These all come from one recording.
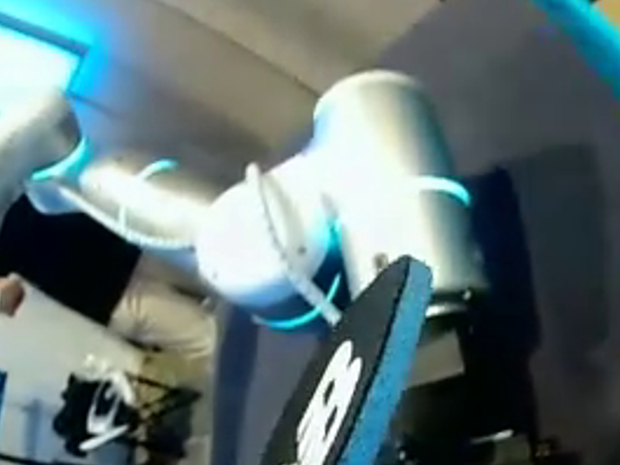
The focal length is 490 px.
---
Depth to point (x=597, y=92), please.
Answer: 394mm.
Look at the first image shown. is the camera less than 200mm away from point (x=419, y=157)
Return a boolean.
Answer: False
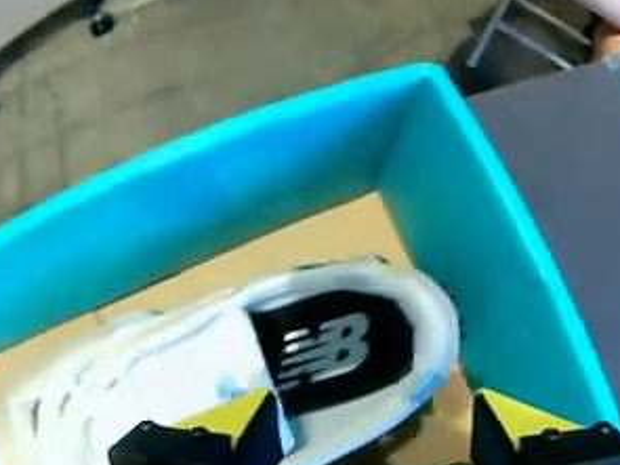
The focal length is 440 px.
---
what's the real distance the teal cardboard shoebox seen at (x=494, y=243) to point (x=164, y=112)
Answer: 1171mm.
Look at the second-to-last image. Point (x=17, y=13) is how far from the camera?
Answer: 1539mm.
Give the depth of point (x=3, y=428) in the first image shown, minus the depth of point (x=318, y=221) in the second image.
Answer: 1966mm.
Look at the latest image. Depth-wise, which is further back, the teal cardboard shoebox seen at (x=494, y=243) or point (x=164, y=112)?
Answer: Point (x=164, y=112).
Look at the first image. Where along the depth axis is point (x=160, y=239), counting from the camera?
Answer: 488mm.
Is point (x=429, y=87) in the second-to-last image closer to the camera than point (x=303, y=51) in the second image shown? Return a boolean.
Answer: True
